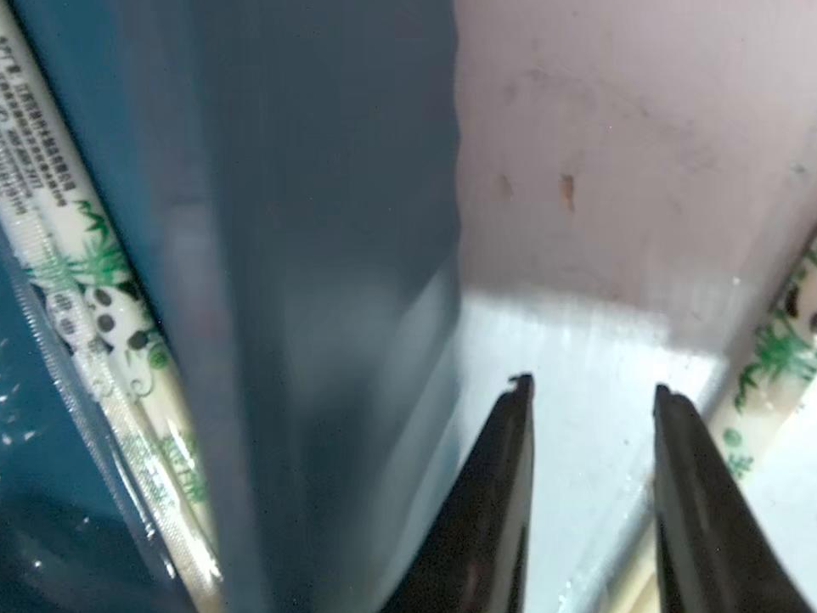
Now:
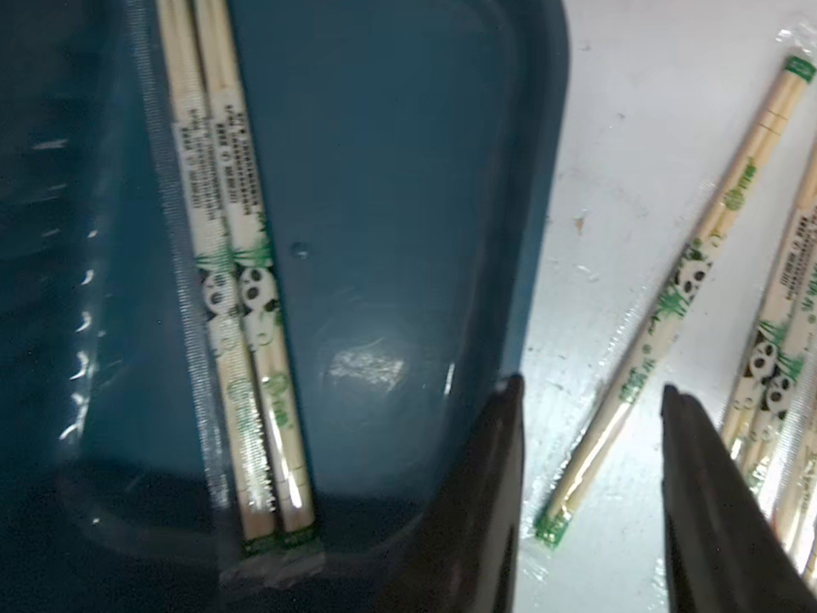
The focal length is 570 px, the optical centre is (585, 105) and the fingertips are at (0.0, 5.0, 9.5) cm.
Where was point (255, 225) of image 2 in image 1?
[79, 222]
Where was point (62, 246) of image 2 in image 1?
out of view
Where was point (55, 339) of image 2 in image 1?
out of view
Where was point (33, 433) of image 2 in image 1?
out of view
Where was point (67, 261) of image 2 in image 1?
out of view
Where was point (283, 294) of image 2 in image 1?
[158, 318]
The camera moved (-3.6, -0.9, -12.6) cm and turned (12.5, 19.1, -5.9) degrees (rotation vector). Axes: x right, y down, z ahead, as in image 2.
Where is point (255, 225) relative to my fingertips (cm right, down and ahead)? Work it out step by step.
Match in image 1: (79, 222)
Lens distortion: small
With the camera's turn undone = (79, 222) rotated by (-12.5, -19.1, 5.9) degrees = (-544, 366)
Shift in x = -544 - 255 = -799 px
Pixels from centre = -544 - 585 = -1129 px
Depth = (focal length * move right - pixels from centre * move ahead) / shift = (570 * (-3.6) - (-1129) * (-12.6)) / (-799) = (-2052 - 14225.4) / (-799) = -16277.4 / (-799) = 20.4 cm
Right of the camera ~ -11.9 cm
Down from the camera ~ 4.0 cm
Offset = (right, down, depth) - fingertips = (-11.9, 4.0, 20.4) - (0.0, 5.0, 9.5) = (-11.9, -1.0, 10.9) cm
Between the fingers? no
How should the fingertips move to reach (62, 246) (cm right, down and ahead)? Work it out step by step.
Match in image 1: out of view, so can't triangulate
Depth by eye ~ 18.9 cm
Right of the camera ~ -17.4 cm
Down from the camera ~ 4.4 cm
Offset = (right, down, depth) - fingertips = (-17.4, 4.4, 18.9) - (0.0, 5.0, 9.5) = (-17.4, -0.6, 9.4) cm
Between the fingers? no
